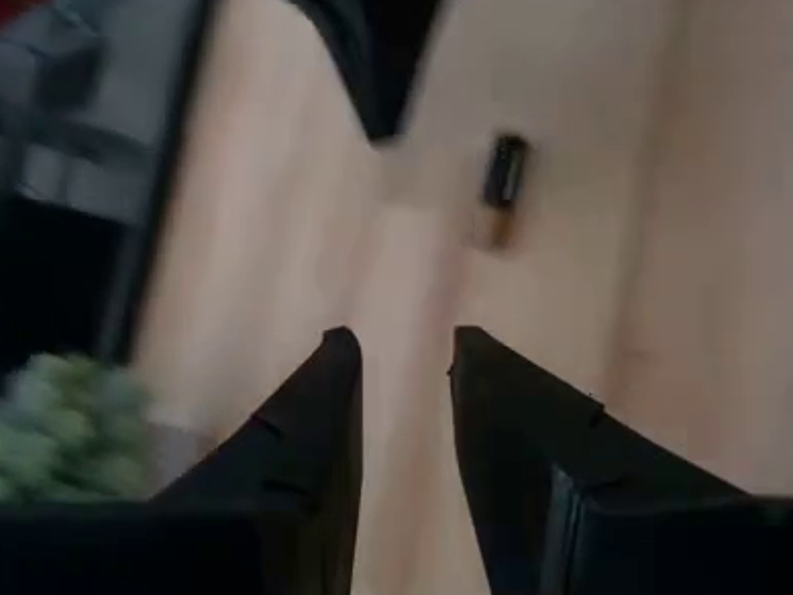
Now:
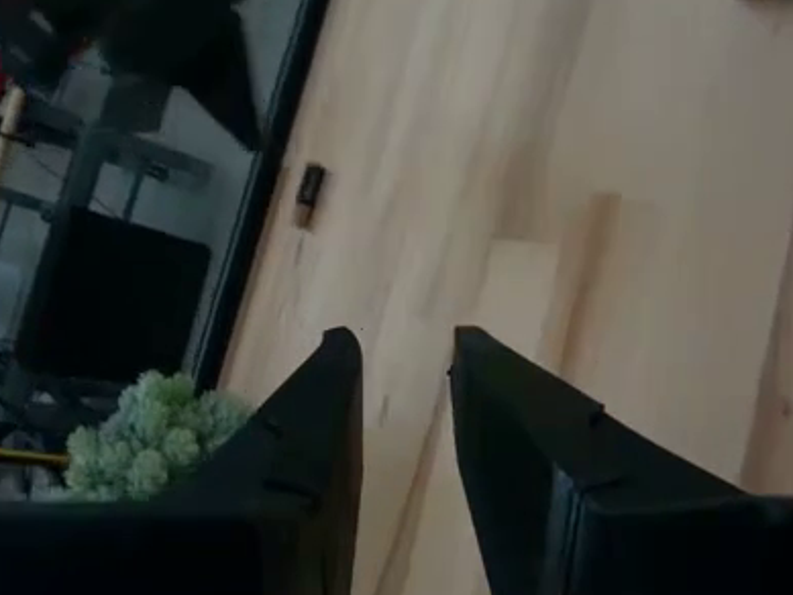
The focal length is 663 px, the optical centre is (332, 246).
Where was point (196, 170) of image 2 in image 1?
[133, 150]
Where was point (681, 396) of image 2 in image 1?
[543, 351]
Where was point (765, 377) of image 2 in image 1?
[615, 329]
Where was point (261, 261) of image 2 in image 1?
[169, 240]
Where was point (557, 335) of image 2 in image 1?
[435, 298]
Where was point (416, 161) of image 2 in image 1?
[310, 132]
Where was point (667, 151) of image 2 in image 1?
[532, 112]
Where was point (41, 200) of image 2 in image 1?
out of view
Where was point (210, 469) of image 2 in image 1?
on the gripper
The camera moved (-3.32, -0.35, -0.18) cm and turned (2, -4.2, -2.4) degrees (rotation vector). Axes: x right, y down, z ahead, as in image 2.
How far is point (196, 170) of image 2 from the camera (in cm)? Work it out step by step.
Same point in image 1: (133, 150)
Lens distortion: small
Without the rotation = (133, 150) rotated by (-2, 4.2, 2.4) degrees = (189, 168)
Shift in x = 189 − 196 = -7 px, too small to triangulate
Depth ≈ 291.0 cm
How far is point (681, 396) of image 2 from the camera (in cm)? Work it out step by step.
Same point in image 1: (543, 351)
Lens distortion: small
Without the rotation = (543, 351) rotated by (-2, 4.2, 2.4) degrees = (594, 388)
Shift in x = 594 − 681 = -87 px
Pixels from centre = 594 − 332 = 262 px
Depth = (focal length × move right − pixels from centre × move ahead) ÷ shift = (663 × (-3.32) − 262 × (-0.18)) ÷ (-87) = (-2201.16 − (-47.16)) ÷ (-87) = -2154 ÷ (-87) = 24.8 cm
